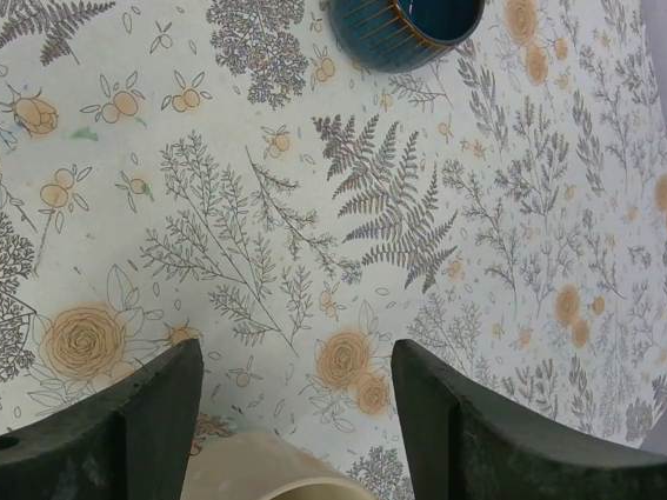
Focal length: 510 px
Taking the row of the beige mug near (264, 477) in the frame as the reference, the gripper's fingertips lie above it.
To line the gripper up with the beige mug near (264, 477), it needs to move 1.2 centimetres left.
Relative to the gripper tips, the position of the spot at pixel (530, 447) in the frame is lower.
